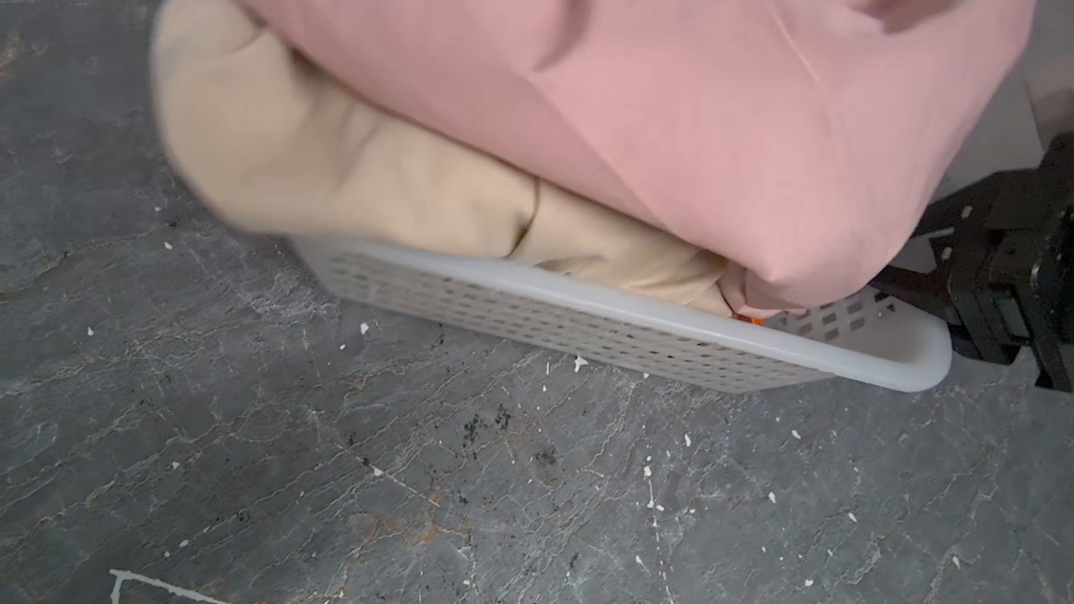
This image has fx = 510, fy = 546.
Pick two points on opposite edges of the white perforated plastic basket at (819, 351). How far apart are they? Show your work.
Physical span ≈ 30.0 cm
Edges: (343, 297), (951, 355)
Apparent span = √((951 - 343)² + (355 - 297)²) = 611 px
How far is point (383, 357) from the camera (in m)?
0.285
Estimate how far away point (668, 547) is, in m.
0.283
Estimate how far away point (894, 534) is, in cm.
32.7
